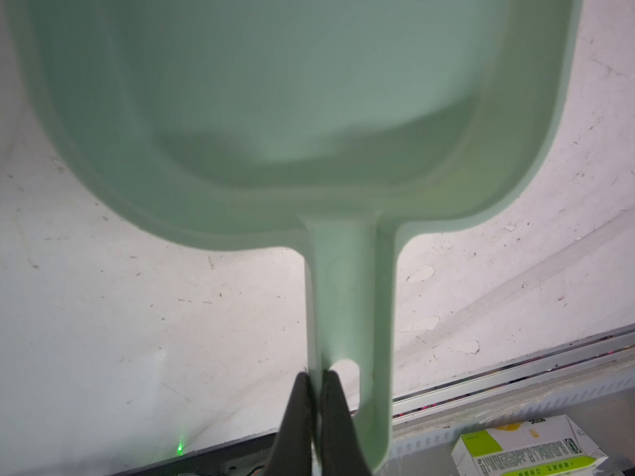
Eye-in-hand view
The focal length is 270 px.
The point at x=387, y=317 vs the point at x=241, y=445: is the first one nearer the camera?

Yes

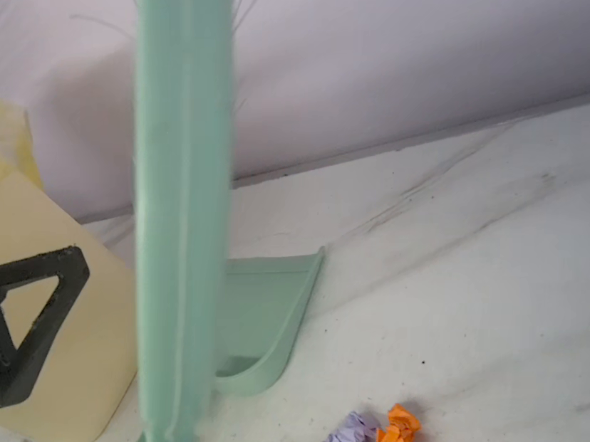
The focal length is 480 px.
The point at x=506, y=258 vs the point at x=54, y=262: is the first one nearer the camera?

No

